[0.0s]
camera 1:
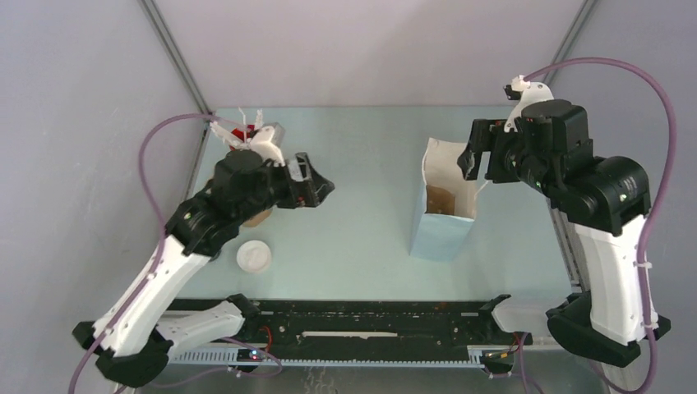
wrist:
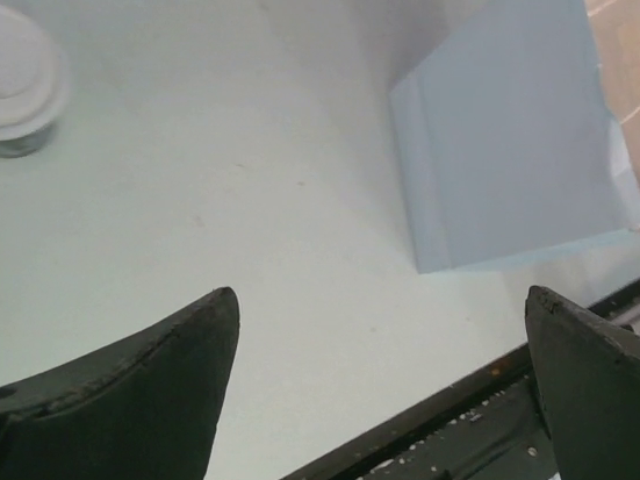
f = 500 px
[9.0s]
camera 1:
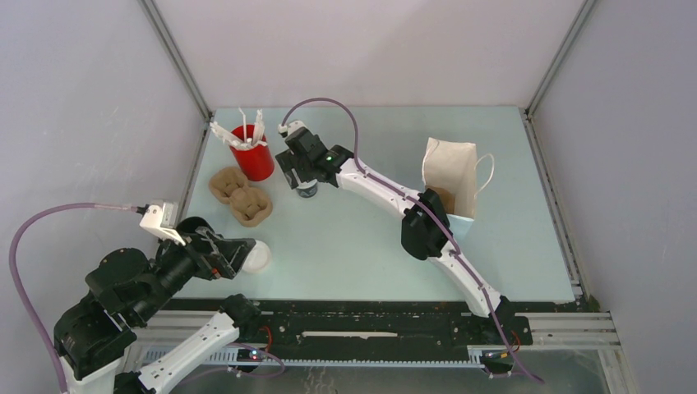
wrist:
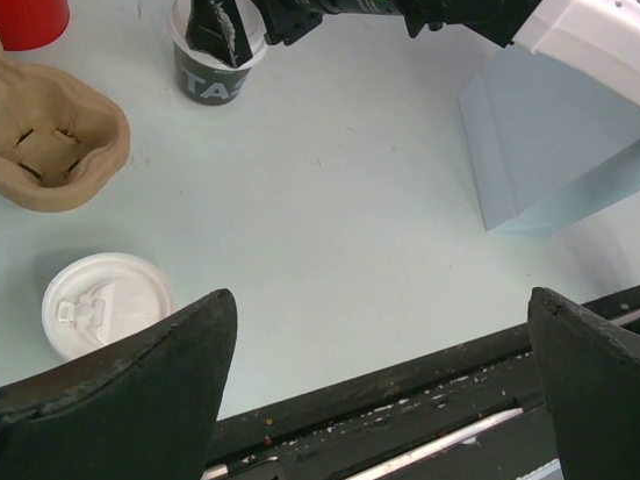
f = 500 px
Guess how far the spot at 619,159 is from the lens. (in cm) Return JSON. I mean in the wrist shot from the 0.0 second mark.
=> {"result_cm": 29.7}
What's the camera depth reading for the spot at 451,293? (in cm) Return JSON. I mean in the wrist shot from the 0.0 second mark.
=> {"result_cm": 54.3}
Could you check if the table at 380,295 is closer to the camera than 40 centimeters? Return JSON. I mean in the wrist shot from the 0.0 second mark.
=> {"result": false}
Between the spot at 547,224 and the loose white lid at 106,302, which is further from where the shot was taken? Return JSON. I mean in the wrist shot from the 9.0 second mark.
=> {"result": "spot at 547,224"}
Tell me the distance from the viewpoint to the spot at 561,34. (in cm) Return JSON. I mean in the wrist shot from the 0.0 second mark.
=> {"result_cm": 32.5}
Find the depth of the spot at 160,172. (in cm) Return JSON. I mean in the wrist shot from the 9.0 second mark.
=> {"result_cm": 50.7}
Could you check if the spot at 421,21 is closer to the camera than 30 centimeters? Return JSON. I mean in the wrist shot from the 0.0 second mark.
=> {"result": false}
